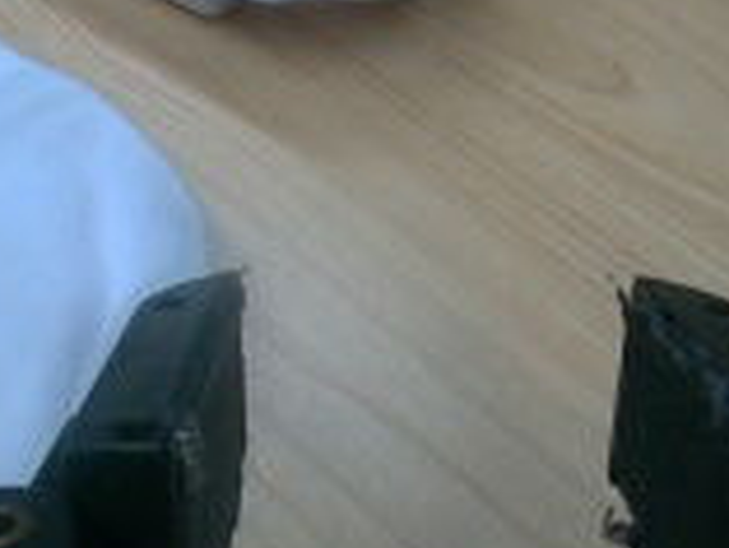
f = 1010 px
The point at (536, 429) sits 17cm from the camera.
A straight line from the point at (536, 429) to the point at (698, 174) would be 7cm long.
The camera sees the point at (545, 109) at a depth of 21cm.
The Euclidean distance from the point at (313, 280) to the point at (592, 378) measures 5cm.
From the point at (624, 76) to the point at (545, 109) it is 2cm.
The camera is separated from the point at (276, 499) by 16cm.
